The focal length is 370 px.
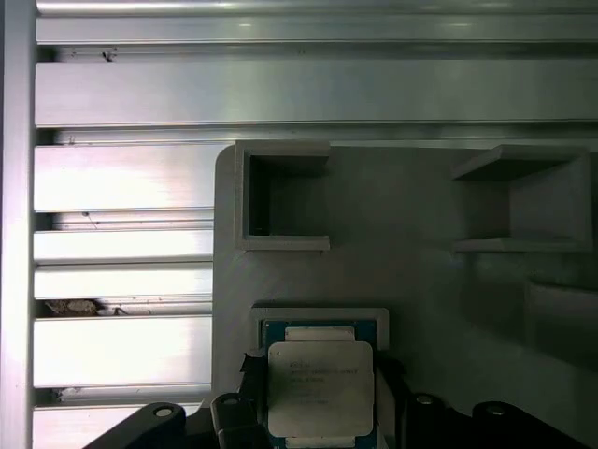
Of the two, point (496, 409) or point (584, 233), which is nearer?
point (496, 409)

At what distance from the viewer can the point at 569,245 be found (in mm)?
130

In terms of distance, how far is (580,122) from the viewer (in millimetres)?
179

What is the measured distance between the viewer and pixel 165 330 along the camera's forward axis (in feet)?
0.553

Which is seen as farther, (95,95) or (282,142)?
(95,95)

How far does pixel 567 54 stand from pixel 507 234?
0.321ft

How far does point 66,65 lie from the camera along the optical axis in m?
0.173

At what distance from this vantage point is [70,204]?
6.71 inches

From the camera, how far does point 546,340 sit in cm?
15.7

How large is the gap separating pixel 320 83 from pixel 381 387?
136mm

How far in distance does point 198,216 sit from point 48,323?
8.4 cm

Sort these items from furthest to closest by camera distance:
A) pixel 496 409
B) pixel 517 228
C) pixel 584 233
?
1. pixel 517 228
2. pixel 584 233
3. pixel 496 409

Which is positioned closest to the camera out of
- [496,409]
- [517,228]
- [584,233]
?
[496,409]

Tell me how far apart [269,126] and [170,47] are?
2.43 inches

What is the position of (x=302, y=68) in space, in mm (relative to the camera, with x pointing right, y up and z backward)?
(2, 77, -176)

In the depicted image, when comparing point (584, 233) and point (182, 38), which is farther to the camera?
point (182, 38)

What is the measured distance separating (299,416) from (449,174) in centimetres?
12.3

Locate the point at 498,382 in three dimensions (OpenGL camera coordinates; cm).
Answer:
(9.1, -6.9, -16.6)

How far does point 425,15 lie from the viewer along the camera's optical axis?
179mm

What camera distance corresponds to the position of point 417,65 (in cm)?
17.8

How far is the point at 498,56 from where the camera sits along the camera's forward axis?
18.1 centimetres

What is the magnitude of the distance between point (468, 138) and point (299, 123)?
82 mm

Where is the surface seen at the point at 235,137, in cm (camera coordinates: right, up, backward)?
(-2.9, 4.4, -17.5)
